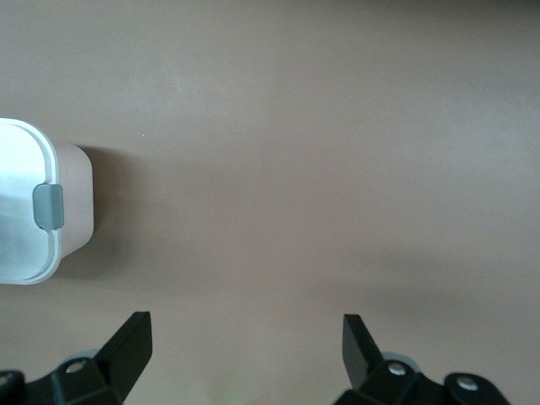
Estimate the distance from the fingertips to the lid.
~44 cm
